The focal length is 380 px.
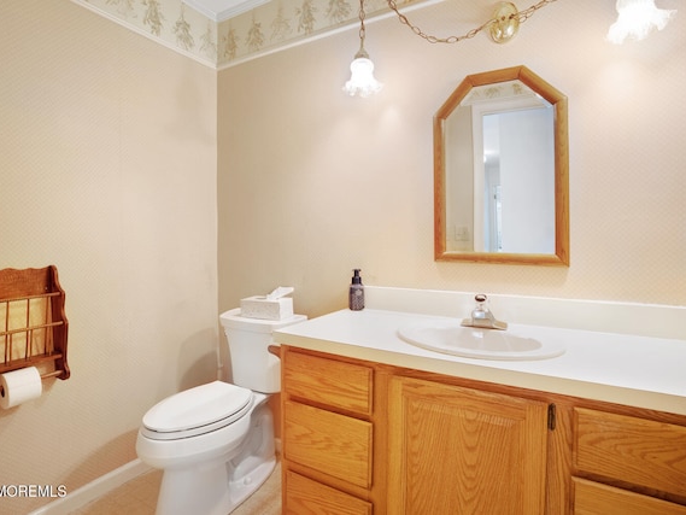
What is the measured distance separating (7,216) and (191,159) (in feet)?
3.04

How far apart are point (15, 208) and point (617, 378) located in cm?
208

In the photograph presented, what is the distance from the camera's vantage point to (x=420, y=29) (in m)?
1.65

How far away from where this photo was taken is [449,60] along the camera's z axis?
1.59 m

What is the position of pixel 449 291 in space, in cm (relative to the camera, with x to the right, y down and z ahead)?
(44, 14, 160)

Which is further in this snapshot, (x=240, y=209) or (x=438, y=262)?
(x=240, y=209)

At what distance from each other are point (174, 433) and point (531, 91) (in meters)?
1.85

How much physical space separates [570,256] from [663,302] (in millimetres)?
300

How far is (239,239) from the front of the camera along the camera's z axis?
7.28 ft

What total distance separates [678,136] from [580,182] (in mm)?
288

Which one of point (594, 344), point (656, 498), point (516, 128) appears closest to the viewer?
point (656, 498)

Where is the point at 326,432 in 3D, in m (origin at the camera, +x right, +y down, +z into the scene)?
(-0.06, 0.57, 1.23)

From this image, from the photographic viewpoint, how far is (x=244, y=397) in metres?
1.67

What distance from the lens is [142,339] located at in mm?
1928

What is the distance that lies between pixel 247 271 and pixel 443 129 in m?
1.30

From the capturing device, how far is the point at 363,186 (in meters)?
1.80

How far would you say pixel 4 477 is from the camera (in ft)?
4.68

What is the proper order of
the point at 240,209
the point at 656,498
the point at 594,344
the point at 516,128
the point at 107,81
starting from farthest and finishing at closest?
the point at 240,209 → the point at 107,81 → the point at 516,128 → the point at 594,344 → the point at 656,498

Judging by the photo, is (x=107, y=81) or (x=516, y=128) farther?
(x=107, y=81)

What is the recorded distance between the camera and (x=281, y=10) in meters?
2.03

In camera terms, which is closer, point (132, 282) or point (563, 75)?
point (563, 75)

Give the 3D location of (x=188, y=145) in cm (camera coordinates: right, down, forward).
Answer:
(-89, -64, 213)

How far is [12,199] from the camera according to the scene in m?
1.46
